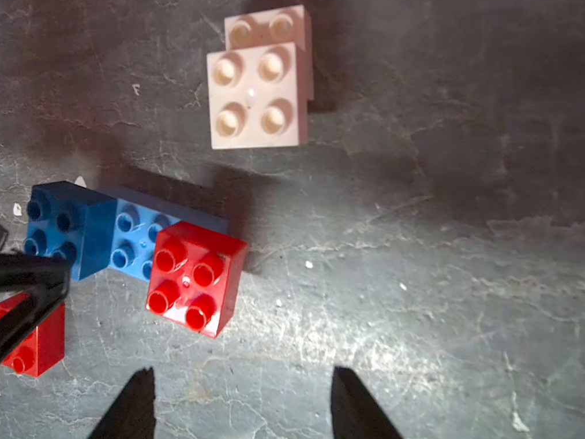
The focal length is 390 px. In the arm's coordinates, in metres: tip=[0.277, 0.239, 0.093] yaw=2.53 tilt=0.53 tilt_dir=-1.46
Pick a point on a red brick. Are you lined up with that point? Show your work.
Red brick: pixel (196, 278)
Where the gripper would land: (307, 284)
Error right in the picture: about -0.031 m
Error up in the picture: about 0.011 m
Picture right, in the arm's axes = (cos(yaw), sin(yaw)) = (cos(2.53), sin(2.53)) = (-0.819, 0.574)
Picture up, in the arm's axes = (-sin(yaw), cos(yaw)) = (-0.574, -0.819)
Move = error right * picture right + error up * picture up = -0.031 * (-0.819, 0.574) + 0.011 * (-0.574, -0.819) = (0.019, -0.027) m
Target = tip + move = (0.277, 0.239) + (0.019, -0.027) = (0.296, 0.212) m
Distance to move = sqrt(0.019^2 + (-0.027)^2) = 0.033 m
Lined up (within 0.02 m)? 0.033 >= 0.02, so no
